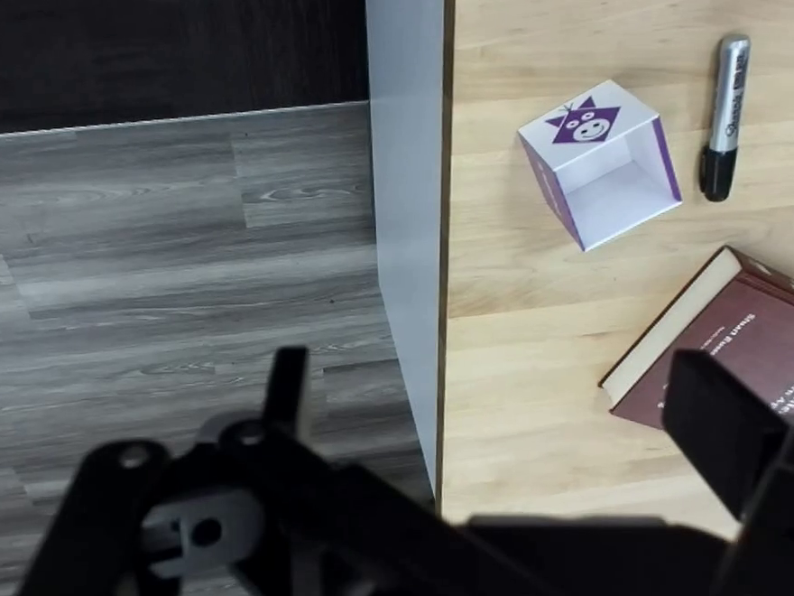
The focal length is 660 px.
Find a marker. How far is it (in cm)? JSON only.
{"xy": [726, 117], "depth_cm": 53.5}
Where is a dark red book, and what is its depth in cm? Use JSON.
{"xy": [760, 330], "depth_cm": 65.4}
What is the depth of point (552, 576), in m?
0.086
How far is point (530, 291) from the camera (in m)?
0.637
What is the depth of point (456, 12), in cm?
48.0
